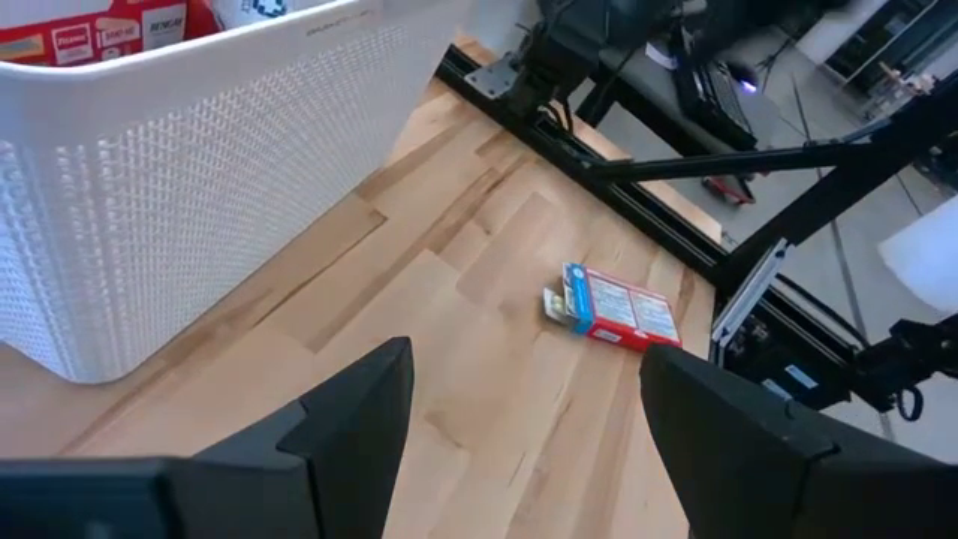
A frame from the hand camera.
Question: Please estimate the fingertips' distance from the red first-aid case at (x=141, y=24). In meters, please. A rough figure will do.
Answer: 0.43 metres

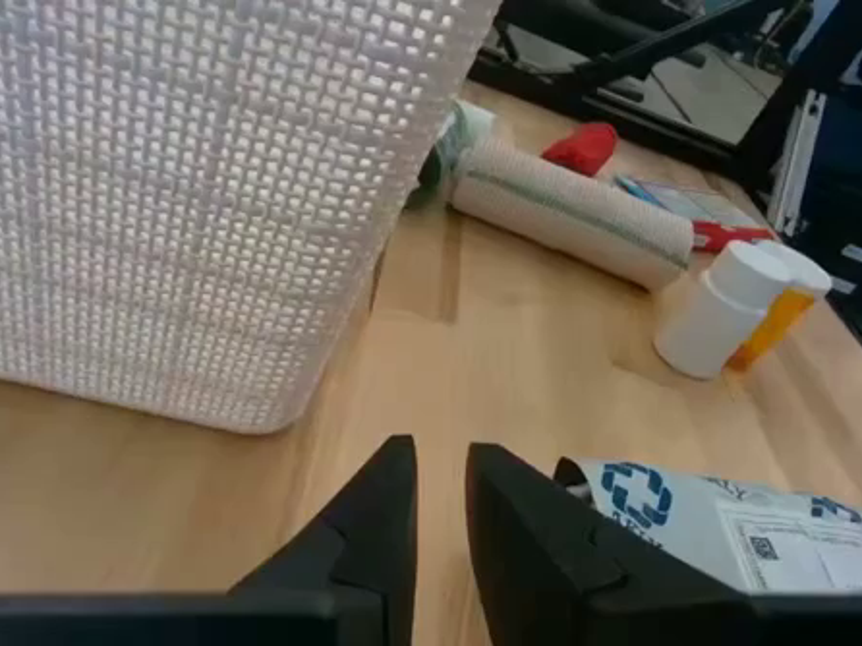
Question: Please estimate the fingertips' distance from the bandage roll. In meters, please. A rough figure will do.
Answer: 0.31 metres

